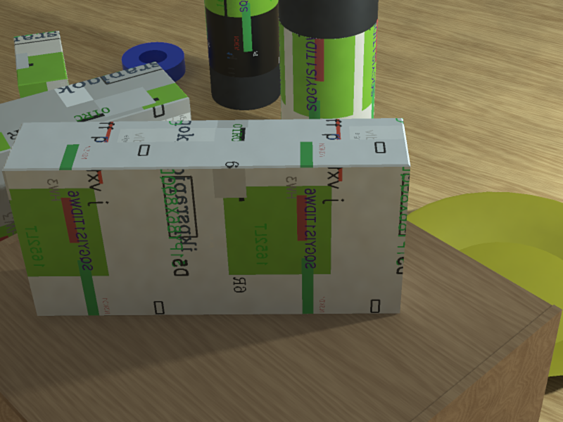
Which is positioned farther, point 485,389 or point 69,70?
point 69,70

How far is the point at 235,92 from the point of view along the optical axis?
1018mm

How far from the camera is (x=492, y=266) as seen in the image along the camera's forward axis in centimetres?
81.8

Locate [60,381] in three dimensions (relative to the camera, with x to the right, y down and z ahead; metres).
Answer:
(-0.105, 0.081, 0.461)

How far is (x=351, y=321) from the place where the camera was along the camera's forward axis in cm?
48.9

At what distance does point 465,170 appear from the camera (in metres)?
0.935

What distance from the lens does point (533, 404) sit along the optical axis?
1.720 feet

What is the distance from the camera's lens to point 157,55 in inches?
43.52

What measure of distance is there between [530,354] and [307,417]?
0.411 ft

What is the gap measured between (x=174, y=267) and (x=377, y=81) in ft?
2.101

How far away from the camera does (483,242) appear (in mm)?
842

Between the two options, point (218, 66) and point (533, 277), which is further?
point (218, 66)

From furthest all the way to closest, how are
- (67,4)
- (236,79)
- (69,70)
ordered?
(67,4) > (69,70) > (236,79)

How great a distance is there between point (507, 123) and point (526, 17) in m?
0.245

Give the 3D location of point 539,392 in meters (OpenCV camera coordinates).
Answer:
(0.139, 0.098, 0.523)

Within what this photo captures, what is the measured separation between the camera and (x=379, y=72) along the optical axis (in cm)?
108.7

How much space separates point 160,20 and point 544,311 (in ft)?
2.685
